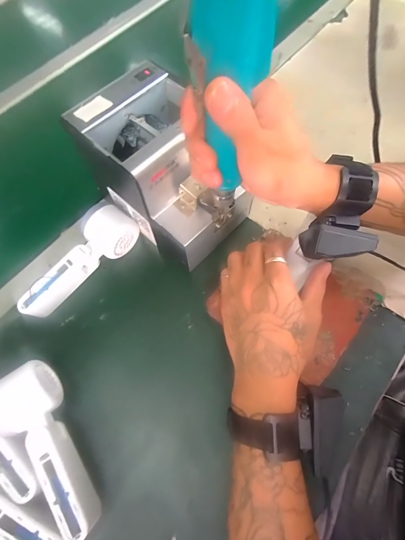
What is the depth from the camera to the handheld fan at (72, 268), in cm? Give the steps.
Edge pixels: (123, 212), (38, 317)
Physical size parallel to the image plane ~ 16.7 cm
Apparent size = sqrt((123 - 38)**2 + (317 - 212)**2) = 135 px
Focal length ~ 280 px
Depth = focal length * physical size / apparent size = 280 * 16.7 / 135 = 34.6 cm
